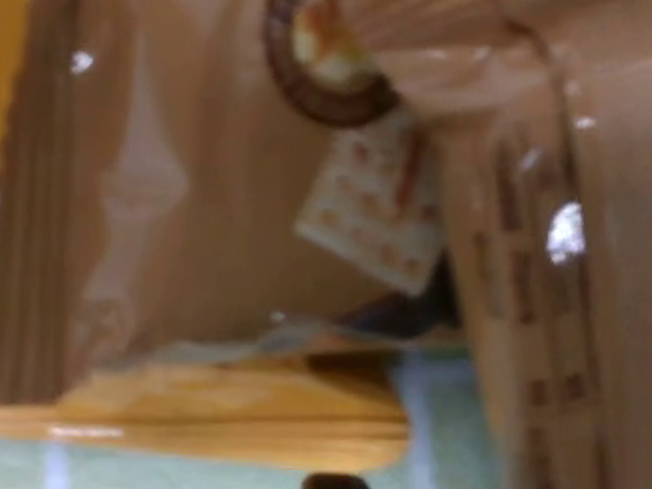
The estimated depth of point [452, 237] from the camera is 13.0 cm.
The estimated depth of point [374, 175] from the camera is 12.5 cm.
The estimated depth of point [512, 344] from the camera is 13.3 cm.
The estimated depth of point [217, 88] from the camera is 12.1 cm.
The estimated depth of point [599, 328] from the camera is 13.4 cm.
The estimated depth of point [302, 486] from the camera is 16.1 cm.
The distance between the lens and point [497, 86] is 12.7 cm.
